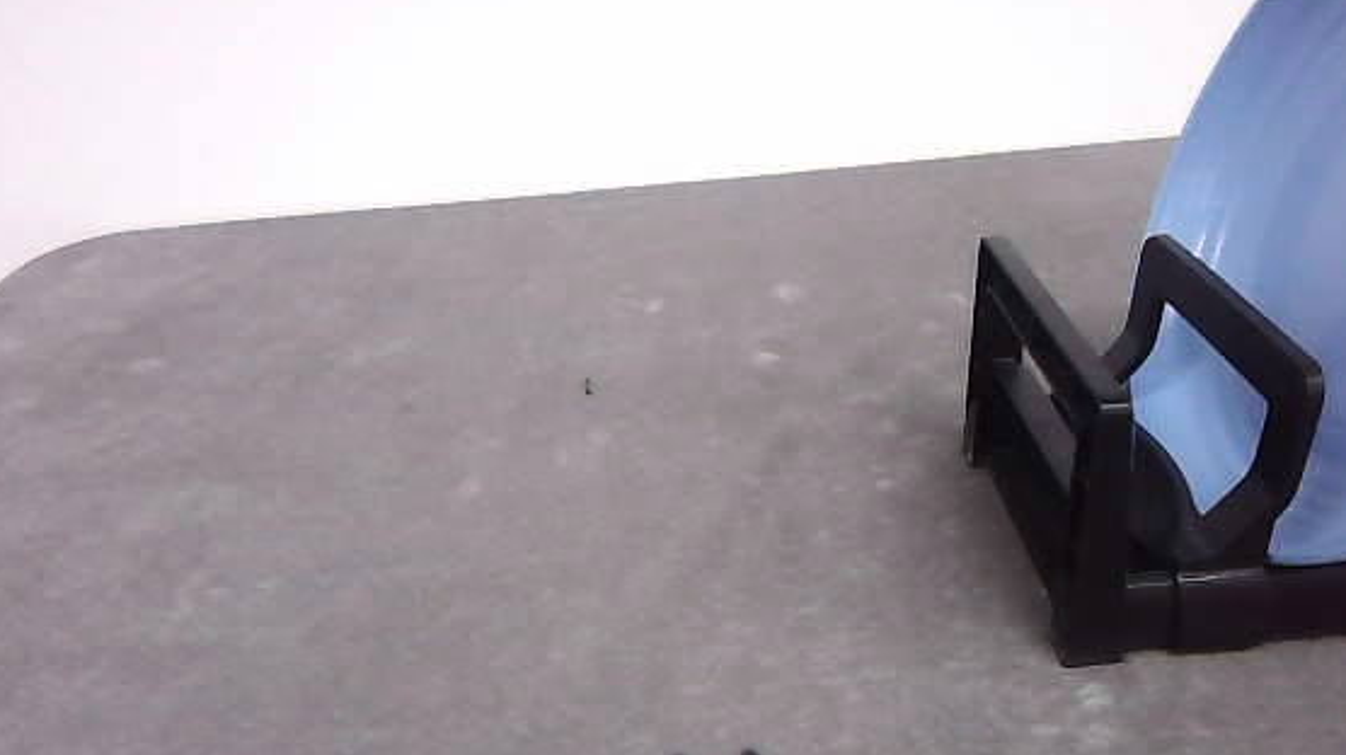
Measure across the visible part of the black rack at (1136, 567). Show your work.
Real size ≈ 11.8 cm
Edge pixels: (1187, 253), (1225, 648)
Size in pixels = sqrt((1225 - 1187)^2 + (648 - 253)^2) = 397 px
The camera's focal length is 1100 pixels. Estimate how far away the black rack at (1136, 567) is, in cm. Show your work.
Depth = focal length * real size / size in pixels = 1100 * 11.8 / 397 = 32.7 cm
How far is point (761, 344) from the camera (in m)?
0.493
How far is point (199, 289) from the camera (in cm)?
60.6
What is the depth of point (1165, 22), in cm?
66.4
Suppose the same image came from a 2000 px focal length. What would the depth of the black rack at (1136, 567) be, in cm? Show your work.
Depth = focal length * real size / size in pixels = 2000 * 11.8 / 397 = 59.4 cm
